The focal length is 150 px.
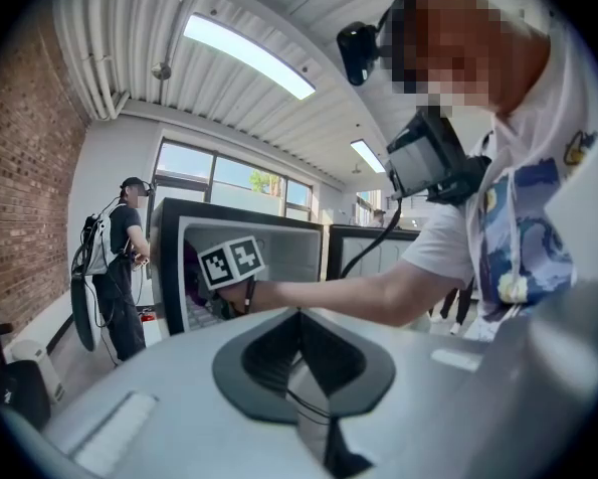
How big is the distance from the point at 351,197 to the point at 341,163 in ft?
3.821

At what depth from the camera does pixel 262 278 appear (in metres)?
0.522

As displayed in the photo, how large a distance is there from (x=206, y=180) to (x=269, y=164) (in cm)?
128.3

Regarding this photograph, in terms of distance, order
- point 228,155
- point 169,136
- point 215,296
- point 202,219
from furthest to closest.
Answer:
point 228,155 > point 169,136 > point 215,296 > point 202,219

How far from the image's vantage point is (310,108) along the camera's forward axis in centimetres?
159.9

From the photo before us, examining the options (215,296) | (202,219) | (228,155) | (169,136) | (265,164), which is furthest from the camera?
(265,164)

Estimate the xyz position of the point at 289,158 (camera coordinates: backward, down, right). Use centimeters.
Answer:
(-297.7, -173.5, -19.0)

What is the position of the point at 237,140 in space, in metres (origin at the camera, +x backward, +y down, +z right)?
(-2.142, -1.664, -1.029)

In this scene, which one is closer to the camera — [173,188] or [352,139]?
[173,188]

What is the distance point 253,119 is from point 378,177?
3207 millimetres

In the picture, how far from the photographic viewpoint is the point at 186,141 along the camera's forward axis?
1.816 metres

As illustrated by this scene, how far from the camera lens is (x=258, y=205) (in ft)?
9.958

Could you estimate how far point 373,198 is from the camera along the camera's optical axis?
367.9 cm

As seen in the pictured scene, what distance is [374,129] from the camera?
164.4 cm

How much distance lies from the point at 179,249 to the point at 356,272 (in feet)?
1.364

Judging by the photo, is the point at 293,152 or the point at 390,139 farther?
the point at 293,152

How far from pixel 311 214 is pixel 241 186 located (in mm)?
1921

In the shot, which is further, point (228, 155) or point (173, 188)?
point (228, 155)

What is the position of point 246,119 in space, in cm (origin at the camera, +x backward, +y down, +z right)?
(-182.3, -180.6, -78.3)

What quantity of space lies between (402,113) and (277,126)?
1813 mm

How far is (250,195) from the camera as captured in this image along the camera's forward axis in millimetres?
2882

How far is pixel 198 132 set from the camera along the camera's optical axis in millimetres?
1761

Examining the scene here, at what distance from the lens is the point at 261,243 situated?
0.513 meters
